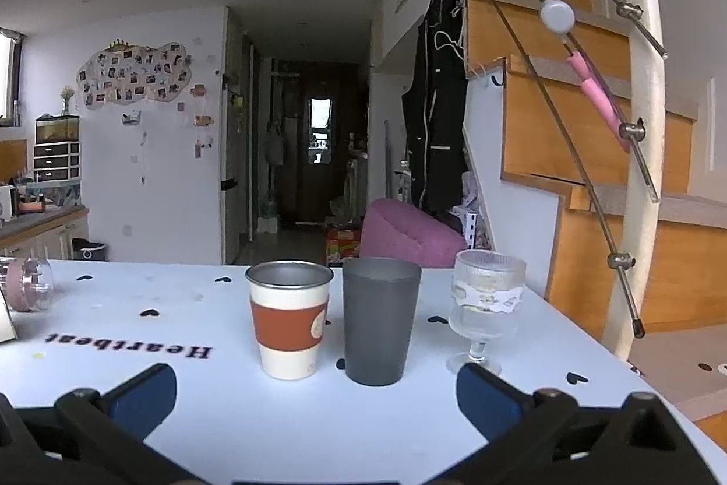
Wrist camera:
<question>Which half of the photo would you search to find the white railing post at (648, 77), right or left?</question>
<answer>right</answer>
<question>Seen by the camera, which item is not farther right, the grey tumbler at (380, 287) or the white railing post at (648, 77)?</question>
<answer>the grey tumbler</answer>
